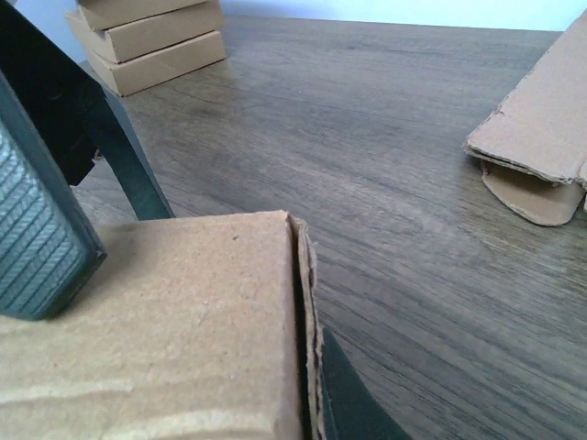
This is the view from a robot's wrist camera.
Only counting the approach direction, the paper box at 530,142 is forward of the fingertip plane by 14.1 cm.
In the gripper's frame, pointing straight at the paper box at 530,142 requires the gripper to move up.
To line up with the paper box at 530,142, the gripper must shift right.
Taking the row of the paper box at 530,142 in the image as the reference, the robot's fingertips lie below it.
